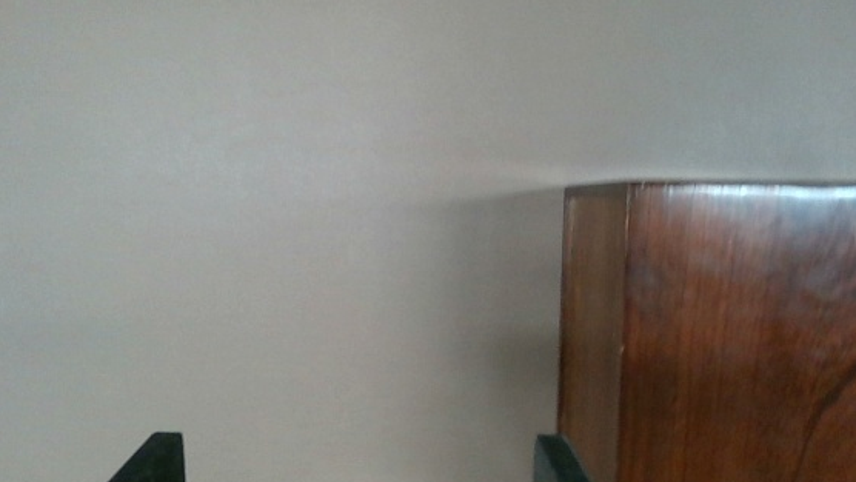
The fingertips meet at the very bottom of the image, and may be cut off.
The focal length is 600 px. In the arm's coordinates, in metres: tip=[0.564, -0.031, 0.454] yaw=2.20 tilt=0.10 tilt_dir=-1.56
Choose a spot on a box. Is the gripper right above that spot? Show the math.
Box: pixel (738, 373)
Where the gripper would land: (424, 287)
Gap right in the picture ≈ 0.217 m
Gap up in the picture ≈ -0.037 m
Picture right, in the arm's axes = (cos(yaw), sin(yaw)) = (cos(2.20), sin(2.20)) = (-0.589, 0.808)
Picture up, in the arm's axes = (-sin(yaw), cos(yaw)) = (-0.808, -0.589)
Move = gap right * picture right + gap up * picture up = 0.217 * (-0.589, 0.808) + (-0.037) * (-0.808, -0.589) = (-0.098, 0.197) m
New position = tip + move = (0.564, -0.031) + (-0.098, 0.197) = (0.466, 0.166) m
Distance to move = sqrt((-0.098)^2 + 0.197^2) = 0.220 m
Lined up (within 0.02 m)? 0.220 >= 0.02, so no
